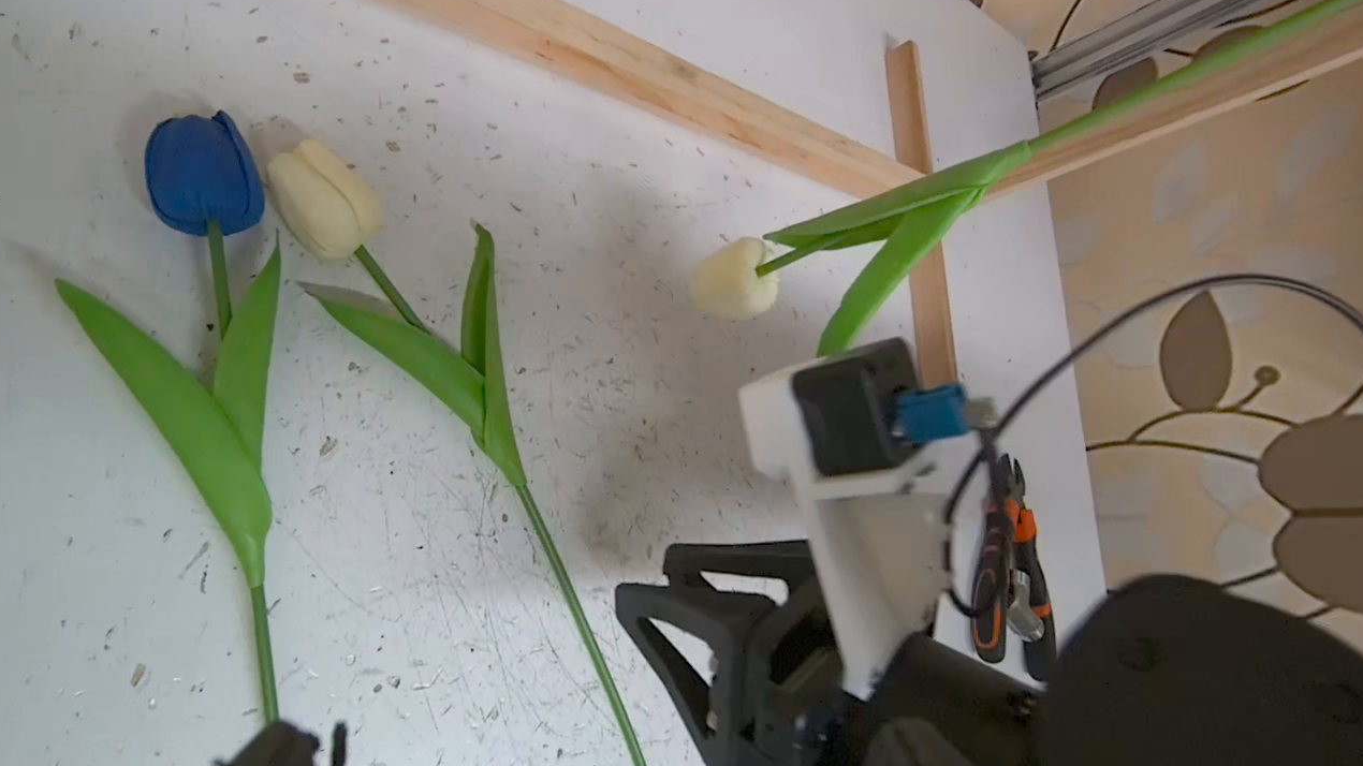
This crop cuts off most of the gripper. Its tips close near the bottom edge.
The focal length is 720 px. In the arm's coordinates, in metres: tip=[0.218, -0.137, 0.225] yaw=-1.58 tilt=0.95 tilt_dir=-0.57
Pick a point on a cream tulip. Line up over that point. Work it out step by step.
Cream tulip: at (324, 200)
Going straight down, the gripper lands at: (251, 645)
Error right in the picture ≈ 0.004 m
Error up in the picture ≈ 0.159 m
Picture right, in the arm's axes = (cos(yaw), sin(yaw)) = (cos(-1.58), sin(-1.58)) = (-0.009, -1.000)
Picture up, in the arm's axes = (-sin(yaw), cos(yaw)) = (1.000, -0.009)
Move = error right · picture right + error up · picture up = 0.004 · (-0.009, -1.000) + 0.159 · (1.000, -0.009) = (0.159, -0.005) m
Target = tip + move = (0.218, -0.137) + (0.159, -0.005) = (0.377, -0.142) m
Length of the move = √(0.159² + (-0.005)²) = 0.159 m
Lined up already (within 0.02 m)? 0.159 ≥ 0.02, so no
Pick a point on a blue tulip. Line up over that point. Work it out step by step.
Blue tulip: at (203, 173)
Going straight down, the gripper lands at: (251, 645)
Error right in the picture ≈ -0.040 m
Error up in the picture ≈ 0.156 m
Picture right, in the arm's axes = (cos(yaw), sin(yaw)) = (cos(-1.58), sin(-1.58)) = (-0.009, -1.000)
Picture up, in the arm's axes = (-sin(yaw), cos(yaw)) = (1.000, -0.009)
Move = error right · picture right + error up · picture up = -0.040 · (-0.009, -1.000) + 0.156 · (1.000, -0.009) = (0.156, 0.039) m
Target = tip + move = (0.218, -0.137) + (0.156, 0.039) = (0.374, -0.098) m
Length of the move = √(0.156² + 0.039²) = 0.161 m
Lined up already (within 0.02 m)? 0.161 ≥ 0.02, so no
